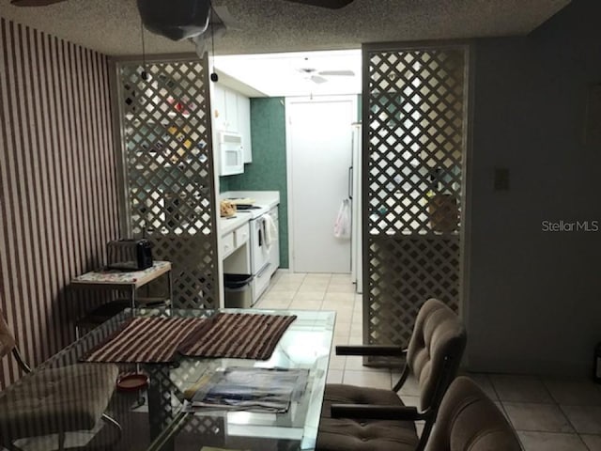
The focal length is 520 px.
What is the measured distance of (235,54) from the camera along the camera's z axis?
3.42 metres

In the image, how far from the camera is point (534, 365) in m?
3.32

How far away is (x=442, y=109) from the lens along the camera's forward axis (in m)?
3.30

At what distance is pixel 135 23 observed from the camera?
2635mm

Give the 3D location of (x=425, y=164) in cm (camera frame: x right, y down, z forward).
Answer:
(80, -39, 332)

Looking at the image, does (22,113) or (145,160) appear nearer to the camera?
(22,113)

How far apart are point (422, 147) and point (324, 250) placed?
2.99 m

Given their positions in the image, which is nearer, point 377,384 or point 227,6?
point 227,6

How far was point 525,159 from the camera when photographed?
3164 millimetres

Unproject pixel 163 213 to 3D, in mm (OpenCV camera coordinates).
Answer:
(-955, -82, 3619)

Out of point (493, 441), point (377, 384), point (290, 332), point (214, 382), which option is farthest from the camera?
point (377, 384)

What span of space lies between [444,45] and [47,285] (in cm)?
268

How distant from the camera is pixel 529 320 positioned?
3.30 meters

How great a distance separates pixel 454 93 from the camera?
3.23m

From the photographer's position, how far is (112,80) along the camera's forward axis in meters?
3.43

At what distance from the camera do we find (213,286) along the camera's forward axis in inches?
143

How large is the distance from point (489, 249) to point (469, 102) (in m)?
0.92

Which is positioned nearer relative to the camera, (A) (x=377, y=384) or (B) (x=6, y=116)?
(B) (x=6, y=116)

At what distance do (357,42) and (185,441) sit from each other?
2519mm

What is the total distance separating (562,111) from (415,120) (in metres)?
0.86

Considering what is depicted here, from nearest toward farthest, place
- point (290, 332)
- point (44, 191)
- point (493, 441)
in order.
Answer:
point (493, 441)
point (290, 332)
point (44, 191)

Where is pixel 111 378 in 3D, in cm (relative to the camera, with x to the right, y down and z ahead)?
(-65, 53, 179)

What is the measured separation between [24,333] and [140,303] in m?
0.74
